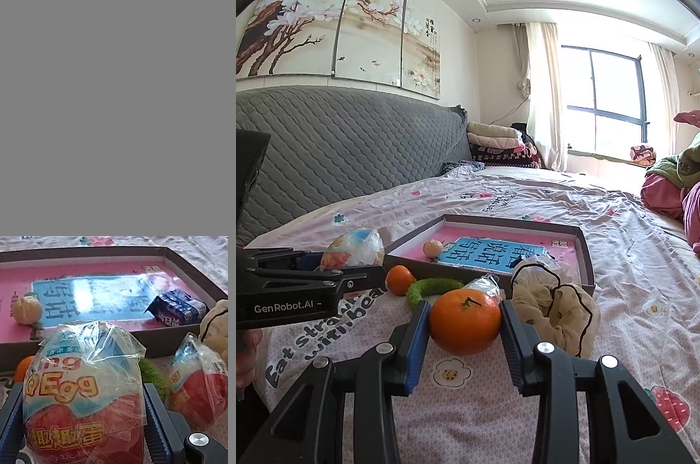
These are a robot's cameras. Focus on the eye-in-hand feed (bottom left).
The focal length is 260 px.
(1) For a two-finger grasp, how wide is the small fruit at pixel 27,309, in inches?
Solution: 1.4 inches
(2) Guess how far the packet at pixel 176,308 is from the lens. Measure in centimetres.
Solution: 27.3 centimetres
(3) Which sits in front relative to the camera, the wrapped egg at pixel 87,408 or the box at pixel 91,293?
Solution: the wrapped egg
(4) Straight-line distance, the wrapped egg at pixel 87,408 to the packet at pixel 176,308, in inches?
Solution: 8.5 inches
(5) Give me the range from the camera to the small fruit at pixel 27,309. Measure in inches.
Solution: 10.7 inches
